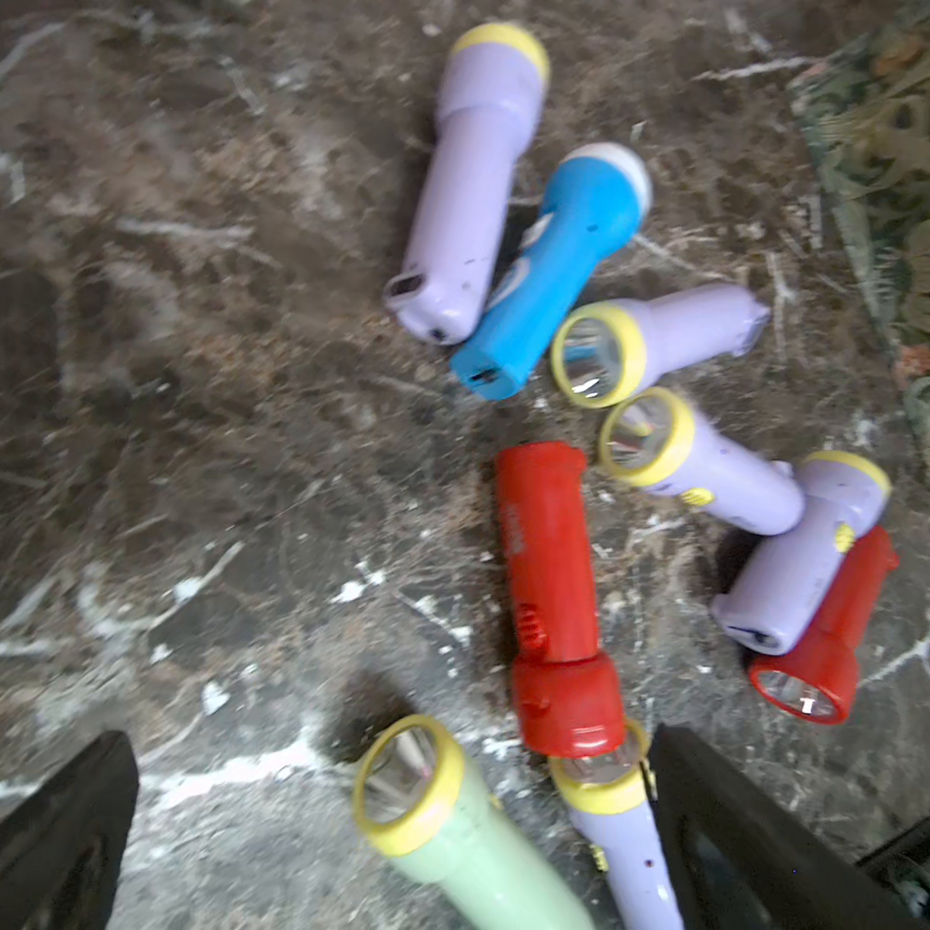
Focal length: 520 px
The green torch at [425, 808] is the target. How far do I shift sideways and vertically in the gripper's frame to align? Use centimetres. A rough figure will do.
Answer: 1 right and 9 down
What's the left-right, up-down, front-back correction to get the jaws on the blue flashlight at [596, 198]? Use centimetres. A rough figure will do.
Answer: 9 right, 8 up and 19 forward
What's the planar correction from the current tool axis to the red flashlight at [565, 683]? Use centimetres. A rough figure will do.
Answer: 7 right and 8 down
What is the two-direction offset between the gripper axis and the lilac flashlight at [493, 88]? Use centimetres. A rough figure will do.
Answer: 4 right and 12 up
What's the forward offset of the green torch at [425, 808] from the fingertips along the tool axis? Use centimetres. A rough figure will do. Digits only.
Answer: 4
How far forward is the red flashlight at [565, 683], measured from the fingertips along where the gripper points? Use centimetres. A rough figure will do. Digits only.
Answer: 9
